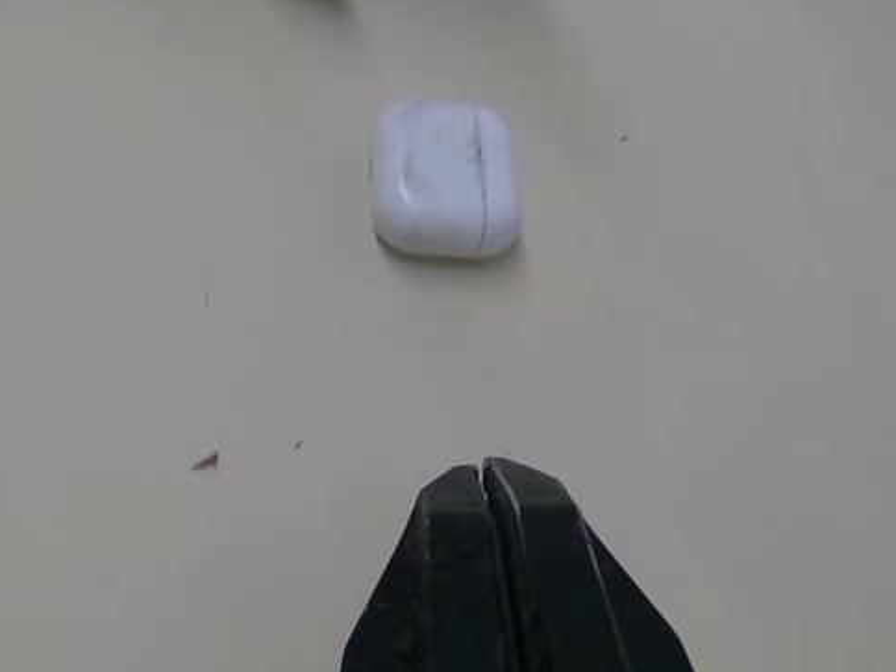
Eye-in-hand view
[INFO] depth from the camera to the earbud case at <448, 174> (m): 0.210
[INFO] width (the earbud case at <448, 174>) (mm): 45
